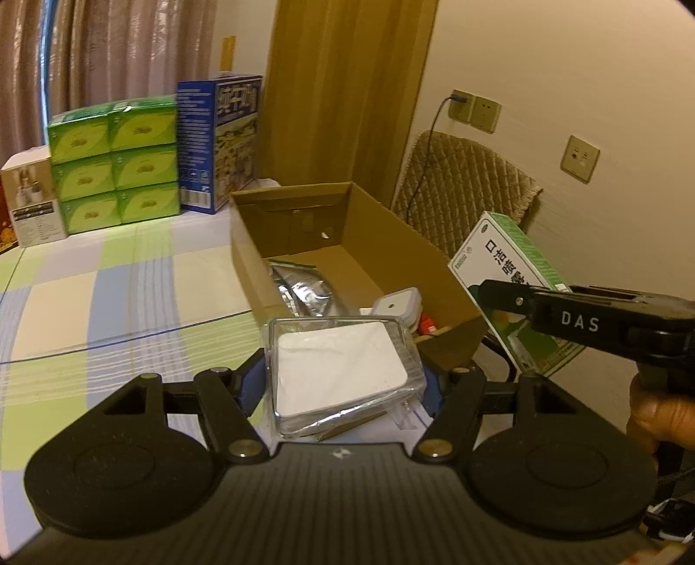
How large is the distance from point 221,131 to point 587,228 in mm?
817

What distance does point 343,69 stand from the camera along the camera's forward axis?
0.729 metres

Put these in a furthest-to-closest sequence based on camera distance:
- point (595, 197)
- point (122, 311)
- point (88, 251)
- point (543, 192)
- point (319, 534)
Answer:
point (543, 192) > point (595, 197) > point (88, 251) > point (122, 311) > point (319, 534)

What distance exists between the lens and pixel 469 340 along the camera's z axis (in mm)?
330

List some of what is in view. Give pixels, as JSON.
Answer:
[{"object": "clear plastic case", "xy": [343, 374]}]

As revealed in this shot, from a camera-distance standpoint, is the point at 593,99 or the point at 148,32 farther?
the point at 148,32

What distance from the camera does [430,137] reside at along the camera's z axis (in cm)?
78.4

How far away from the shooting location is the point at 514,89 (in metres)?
0.636

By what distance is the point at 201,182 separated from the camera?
0.586 m

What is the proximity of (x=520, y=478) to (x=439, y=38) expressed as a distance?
3.531 feet

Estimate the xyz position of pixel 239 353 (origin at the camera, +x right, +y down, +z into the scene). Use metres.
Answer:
(-0.127, 0.095, 0.381)

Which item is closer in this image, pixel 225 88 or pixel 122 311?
pixel 122 311

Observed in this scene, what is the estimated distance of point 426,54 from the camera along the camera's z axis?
0.811 m

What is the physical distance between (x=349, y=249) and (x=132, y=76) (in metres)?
1.288

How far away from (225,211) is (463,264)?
1.813ft

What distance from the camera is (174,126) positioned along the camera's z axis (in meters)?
0.489

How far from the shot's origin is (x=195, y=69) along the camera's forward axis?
1161 mm

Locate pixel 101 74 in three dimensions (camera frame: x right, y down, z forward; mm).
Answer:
(-1022, -857, 886)
